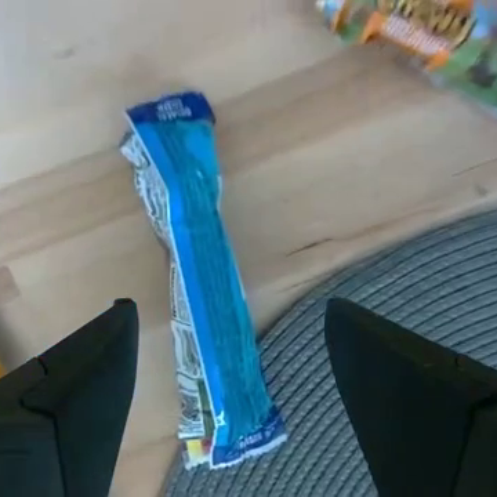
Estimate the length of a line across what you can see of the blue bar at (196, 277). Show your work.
Actual span ≈ 13.0 cm
Edges: (156, 100), (238, 462)
Span in pixels = √((238 − 156)² + (462 − 100)²) = 371 px
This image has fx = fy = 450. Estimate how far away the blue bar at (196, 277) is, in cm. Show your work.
Depth = focal length × actual span ÷ span in pixels = 450 × 13.0 ÷ 371 = 15.8 cm
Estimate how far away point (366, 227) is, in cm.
17.4
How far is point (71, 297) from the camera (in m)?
0.17
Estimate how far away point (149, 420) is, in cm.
17.5
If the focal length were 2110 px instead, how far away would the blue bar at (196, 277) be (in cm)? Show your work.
Depth = focal length × actual span ÷ span in pixels = 2110 × 13.0 ÷ 371 = 73.9 cm
